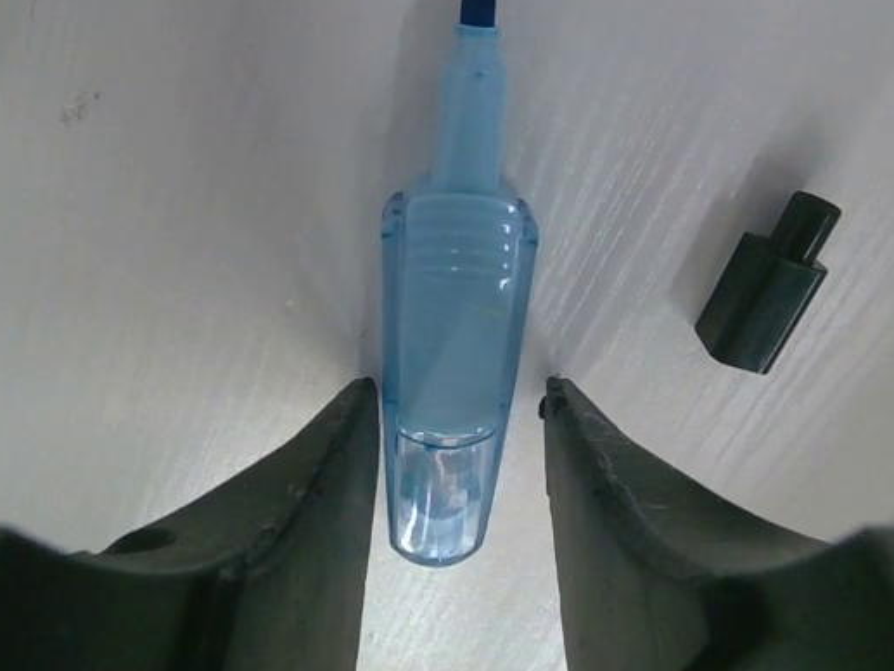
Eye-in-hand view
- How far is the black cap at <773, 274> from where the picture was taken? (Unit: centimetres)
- Roughly 13.2 centimetres
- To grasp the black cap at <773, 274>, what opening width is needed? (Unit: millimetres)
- Roughly 15 millimetres
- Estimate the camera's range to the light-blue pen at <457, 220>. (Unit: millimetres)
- Roughly 122 millimetres
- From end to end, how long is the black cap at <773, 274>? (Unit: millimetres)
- Roughly 33 millimetres
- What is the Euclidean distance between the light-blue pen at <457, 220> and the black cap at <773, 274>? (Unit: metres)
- Roughly 0.057 metres
